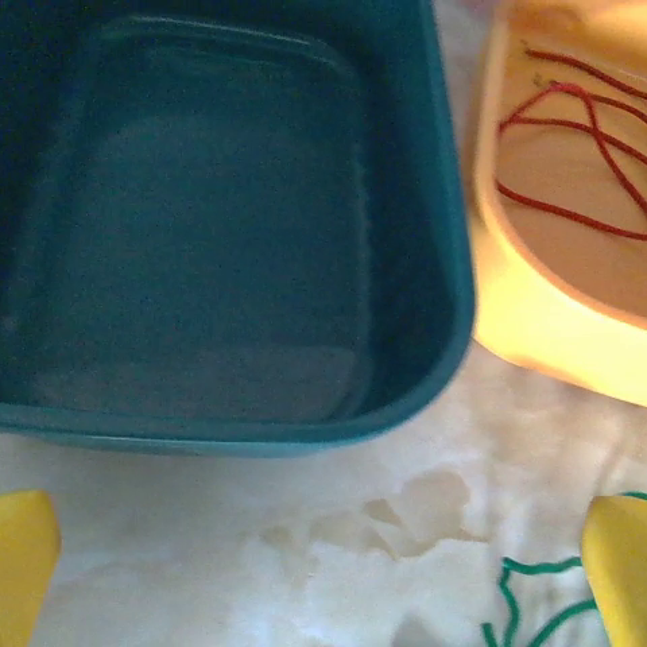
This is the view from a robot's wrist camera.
Do you need to move left to be aligned with the smooth teal plastic tub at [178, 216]? Yes or no?
=> yes
find the forward offset of the smooth teal plastic tub from the fingertips along the tool axis
Use centimetres. A rough figure will do.
=> 15cm
